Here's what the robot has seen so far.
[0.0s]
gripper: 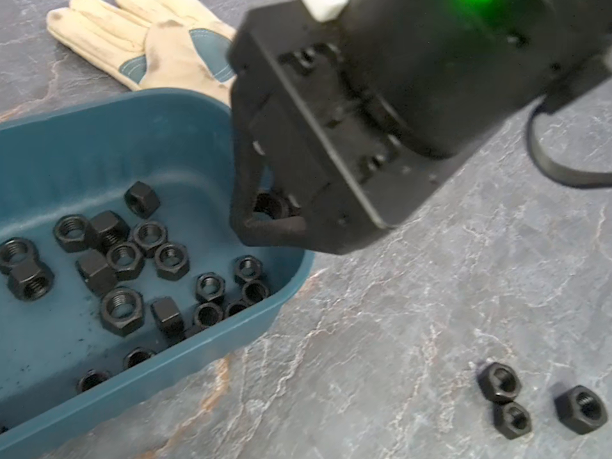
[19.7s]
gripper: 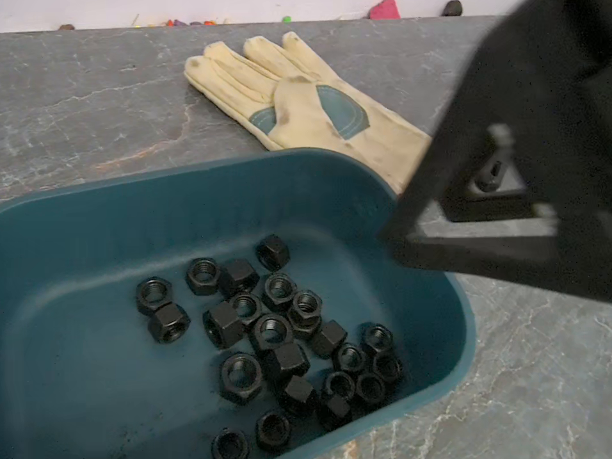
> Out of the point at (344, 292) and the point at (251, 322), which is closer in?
The point at (251, 322)
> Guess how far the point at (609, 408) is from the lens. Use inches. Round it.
11 in
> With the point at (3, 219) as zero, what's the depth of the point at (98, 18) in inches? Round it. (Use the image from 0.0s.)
6 in
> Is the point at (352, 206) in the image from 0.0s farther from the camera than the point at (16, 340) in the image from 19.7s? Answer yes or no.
No
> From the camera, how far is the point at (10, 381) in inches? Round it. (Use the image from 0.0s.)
8 in
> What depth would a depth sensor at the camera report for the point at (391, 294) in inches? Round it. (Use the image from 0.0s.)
12 in
